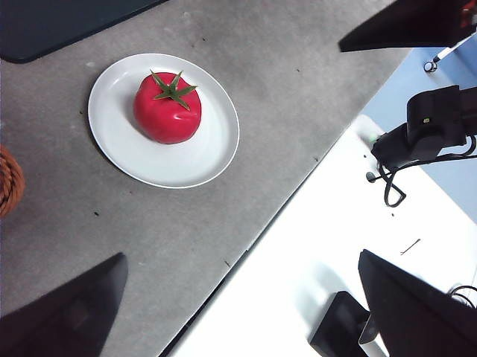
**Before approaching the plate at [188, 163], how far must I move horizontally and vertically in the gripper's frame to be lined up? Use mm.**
left: 72 mm; down: 62 mm

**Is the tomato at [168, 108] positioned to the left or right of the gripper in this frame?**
left

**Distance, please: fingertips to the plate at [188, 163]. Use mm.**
318 mm

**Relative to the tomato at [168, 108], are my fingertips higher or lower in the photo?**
lower

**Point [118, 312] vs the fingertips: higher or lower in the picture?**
lower

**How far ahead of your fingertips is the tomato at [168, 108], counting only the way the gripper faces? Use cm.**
27.6 cm

